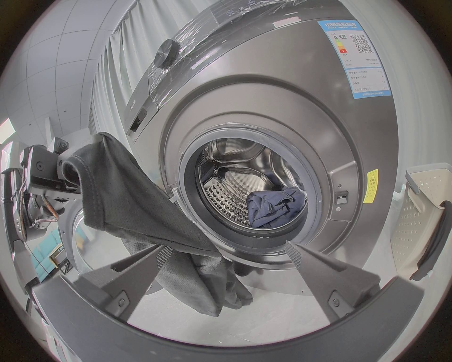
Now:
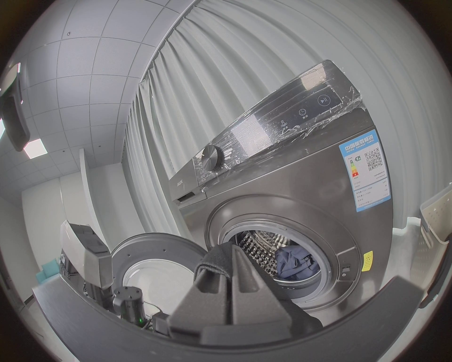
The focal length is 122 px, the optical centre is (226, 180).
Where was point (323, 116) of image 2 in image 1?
out of view
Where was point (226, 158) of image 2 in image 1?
[182, 48]
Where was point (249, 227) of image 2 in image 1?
[209, 137]
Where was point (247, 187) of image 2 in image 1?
[204, 76]
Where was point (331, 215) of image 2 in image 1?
[321, 100]
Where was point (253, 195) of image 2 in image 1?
[213, 87]
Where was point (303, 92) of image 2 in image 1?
out of view
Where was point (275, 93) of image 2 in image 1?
out of view
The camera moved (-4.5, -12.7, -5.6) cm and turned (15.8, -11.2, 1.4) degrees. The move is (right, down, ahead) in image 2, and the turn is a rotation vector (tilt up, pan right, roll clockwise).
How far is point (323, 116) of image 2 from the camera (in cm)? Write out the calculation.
In image 1: out of view, so can't triangulate
Depth by eye ≈ 13.1 cm
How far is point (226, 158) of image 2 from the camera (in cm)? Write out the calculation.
In image 1: (182, 48)
Lens distortion: too large to triangulate
Depth by eye ≈ 25.5 cm
